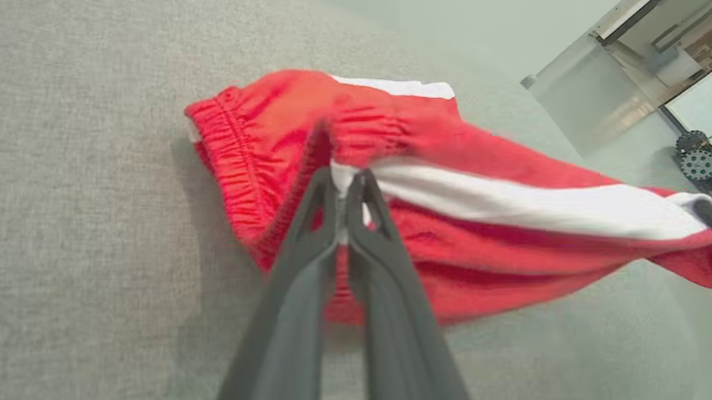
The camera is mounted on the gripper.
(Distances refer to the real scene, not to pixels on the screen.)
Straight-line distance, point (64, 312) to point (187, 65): sixteen centimetres.
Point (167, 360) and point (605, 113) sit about three hundred forty-six centimetres from each other.
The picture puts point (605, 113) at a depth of three hundred centimetres.
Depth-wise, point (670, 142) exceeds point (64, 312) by three hundred thirty-eight centimetres.
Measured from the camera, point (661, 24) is four hundred twenty-six centimetres away.
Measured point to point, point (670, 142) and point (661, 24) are one hundred sixty-four centimetres apart.
